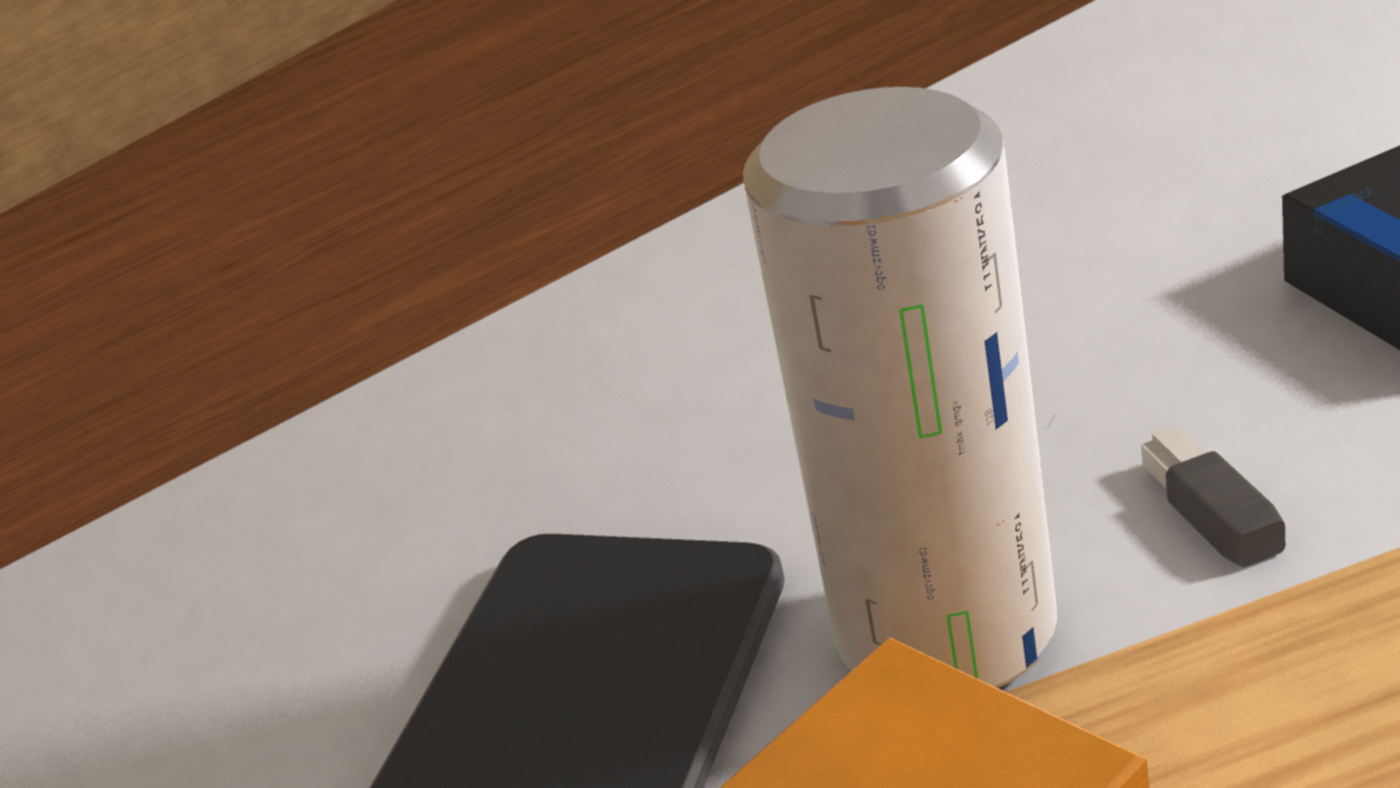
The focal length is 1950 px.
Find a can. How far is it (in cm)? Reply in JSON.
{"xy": [908, 375], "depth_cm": 39.4}
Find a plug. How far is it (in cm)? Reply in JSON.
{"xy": [1215, 498], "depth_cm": 47.4}
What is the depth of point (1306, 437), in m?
0.507
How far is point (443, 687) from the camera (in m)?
0.474
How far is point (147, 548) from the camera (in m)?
0.565
